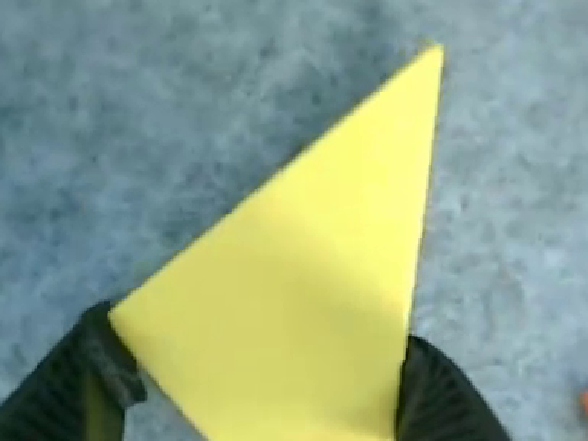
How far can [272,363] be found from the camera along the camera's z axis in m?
0.113

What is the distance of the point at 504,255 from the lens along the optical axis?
12.2cm

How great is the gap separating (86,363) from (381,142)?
0.056 m

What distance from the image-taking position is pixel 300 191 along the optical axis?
0.107 meters

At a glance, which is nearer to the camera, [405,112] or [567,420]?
[405,112]

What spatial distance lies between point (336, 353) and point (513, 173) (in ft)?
0.140

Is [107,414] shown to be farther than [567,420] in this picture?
No

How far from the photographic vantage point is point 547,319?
0.408ft

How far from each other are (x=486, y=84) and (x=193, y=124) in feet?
0.160

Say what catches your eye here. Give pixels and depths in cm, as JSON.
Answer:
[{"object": "yellow triangle", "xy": [309, 307], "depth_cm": 11.1}]

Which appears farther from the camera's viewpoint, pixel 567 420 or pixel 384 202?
pixel 567 420

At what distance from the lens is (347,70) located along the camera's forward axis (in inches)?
4.46

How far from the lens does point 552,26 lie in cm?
11.4

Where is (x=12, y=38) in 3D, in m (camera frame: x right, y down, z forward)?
(-0.045, -0.029, 0.108)

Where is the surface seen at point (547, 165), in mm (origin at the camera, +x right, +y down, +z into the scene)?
(42, -9, 119)

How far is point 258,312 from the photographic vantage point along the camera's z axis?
4.38 inches

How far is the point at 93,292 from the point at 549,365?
8.1 centimetres

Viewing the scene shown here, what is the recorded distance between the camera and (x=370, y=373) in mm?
113
